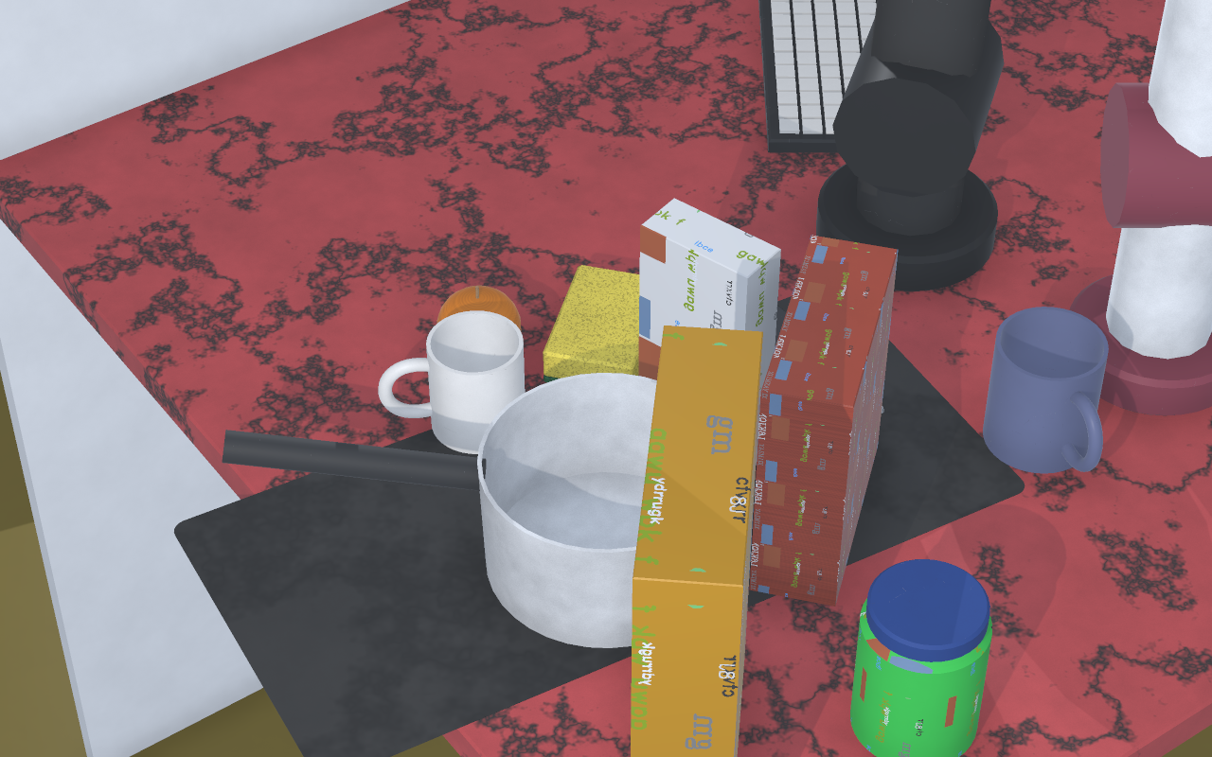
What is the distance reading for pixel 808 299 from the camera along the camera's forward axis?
1.623 meters

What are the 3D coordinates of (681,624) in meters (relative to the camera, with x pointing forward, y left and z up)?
(1.321, -0.040, -0.131)

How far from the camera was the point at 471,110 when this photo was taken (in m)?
2.087

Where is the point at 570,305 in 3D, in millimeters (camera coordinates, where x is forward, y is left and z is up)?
(1856, 27, 55)

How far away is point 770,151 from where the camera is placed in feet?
6.695

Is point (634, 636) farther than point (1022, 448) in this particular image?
No

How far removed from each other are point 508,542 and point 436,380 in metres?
0.182

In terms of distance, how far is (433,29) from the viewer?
85.57 inches

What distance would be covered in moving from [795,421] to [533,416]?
0.715ft

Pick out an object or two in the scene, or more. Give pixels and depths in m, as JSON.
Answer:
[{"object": "box", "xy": [821, 419], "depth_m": 1.561}]

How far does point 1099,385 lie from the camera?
1.735 meters

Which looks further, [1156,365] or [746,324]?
[1156,365]

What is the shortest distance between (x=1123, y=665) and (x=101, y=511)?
42.52 inches

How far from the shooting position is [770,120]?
2.053m

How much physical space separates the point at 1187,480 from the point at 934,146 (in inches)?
11.99

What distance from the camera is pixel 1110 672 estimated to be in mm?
1631

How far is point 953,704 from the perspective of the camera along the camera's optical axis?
5.012ft

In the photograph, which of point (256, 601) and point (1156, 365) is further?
point (1156, 365)
